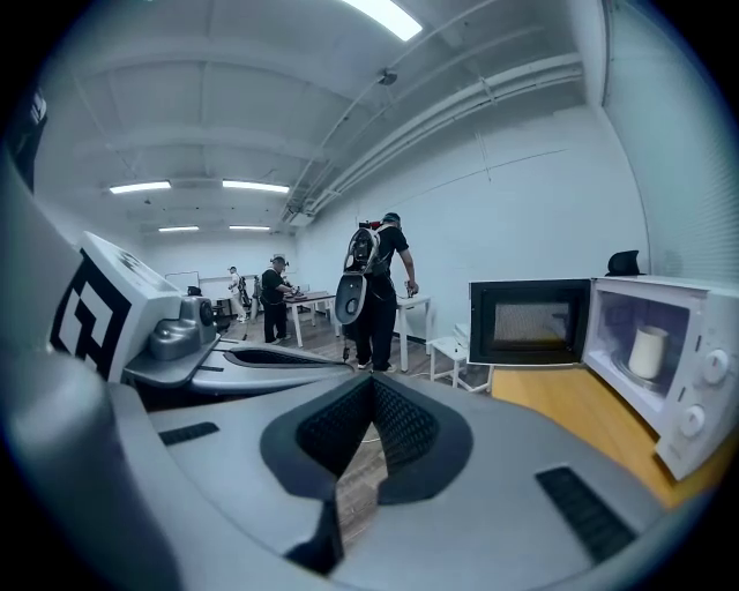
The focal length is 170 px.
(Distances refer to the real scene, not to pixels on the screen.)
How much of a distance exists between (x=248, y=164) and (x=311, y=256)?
3.456m

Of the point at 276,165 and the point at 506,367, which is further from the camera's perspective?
the point at 276,165

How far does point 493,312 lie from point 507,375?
7.34 inches

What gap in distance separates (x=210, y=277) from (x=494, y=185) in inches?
268.88

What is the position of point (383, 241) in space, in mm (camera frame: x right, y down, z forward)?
(111, -459, 1592)

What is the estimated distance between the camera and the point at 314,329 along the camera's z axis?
141.95 inches

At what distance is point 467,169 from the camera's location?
1784 millimetres

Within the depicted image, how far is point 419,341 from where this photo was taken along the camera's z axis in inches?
101.03

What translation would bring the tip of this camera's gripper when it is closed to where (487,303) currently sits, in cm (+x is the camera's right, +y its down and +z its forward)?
(32.8, -1.9, 32.6)

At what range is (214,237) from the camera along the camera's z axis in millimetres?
4235

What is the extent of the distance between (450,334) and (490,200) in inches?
68.72

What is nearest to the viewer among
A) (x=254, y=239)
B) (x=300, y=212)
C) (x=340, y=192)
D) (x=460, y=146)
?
(x=460, y=146)

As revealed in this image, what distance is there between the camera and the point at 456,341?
141.6 centimetres

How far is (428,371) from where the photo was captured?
70.01 inches

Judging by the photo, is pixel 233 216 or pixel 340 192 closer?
pixel 340 192

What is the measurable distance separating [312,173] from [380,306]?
143.88 inches

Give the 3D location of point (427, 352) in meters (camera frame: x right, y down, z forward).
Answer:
(0.744, 0.825, 2.199)

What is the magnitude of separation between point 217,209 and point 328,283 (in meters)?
3.990

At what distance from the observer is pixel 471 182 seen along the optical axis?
177.8 cm

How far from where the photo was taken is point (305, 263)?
618.9cm

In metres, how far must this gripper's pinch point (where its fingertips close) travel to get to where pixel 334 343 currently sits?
2.953

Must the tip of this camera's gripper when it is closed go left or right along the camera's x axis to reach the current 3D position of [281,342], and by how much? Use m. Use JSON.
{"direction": "left", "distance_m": 1.682}

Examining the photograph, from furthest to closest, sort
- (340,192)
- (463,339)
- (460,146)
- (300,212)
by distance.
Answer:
(300,212), (340,192), (460,146), (463,339)

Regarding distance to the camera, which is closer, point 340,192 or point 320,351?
point 320,351

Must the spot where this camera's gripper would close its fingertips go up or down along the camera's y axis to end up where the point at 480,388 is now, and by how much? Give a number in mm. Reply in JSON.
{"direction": "down", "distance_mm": 799}

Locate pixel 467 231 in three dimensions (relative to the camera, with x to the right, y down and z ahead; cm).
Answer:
(116.5, -73.1, 192.9)

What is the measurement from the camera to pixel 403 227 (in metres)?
2.685
